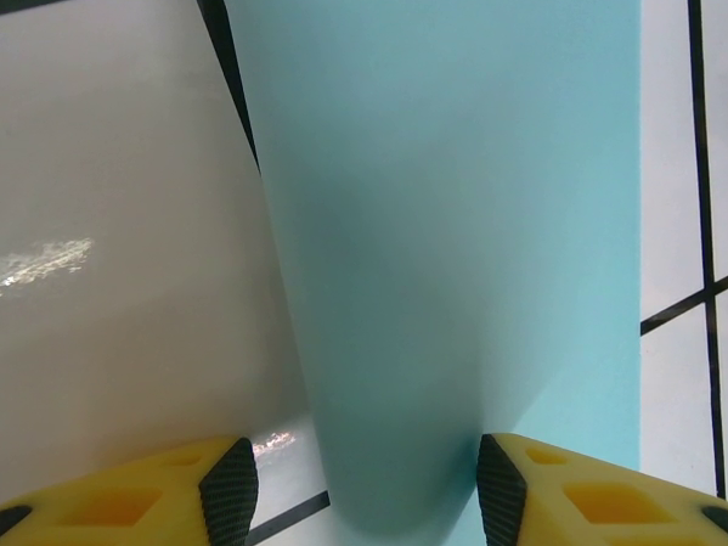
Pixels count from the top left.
depth from camera for the spot at pixel <518, 203>
Answer in centimetres. Round it. Tell me briefly.
10 cm, roughly.
Which has the lower depth value, the spot at pixel <61, 508> or the spot at pixel <440, 161>? Tell me briefly.
Going with the spot at pixel <61, 508>.
From the viewpoint of this shot, is the spot at pixel <213, 122> under 4 cm away?
no
How far off is the spot at pixel <201, 460> from whoever took this picture, in centimetres? Round it. Tell me briefly.
Somewhere near 8 cm.
Along the viewing direction, how far away is the spot at pixel <694, 512>, in centimetres? Round it. Tell me briefly.
About 6 cm.
How far does the spot at pixel <711, 127> lie from the point of view of this shot, in centimetres? Round it. Tell me briefly.
12 cm.
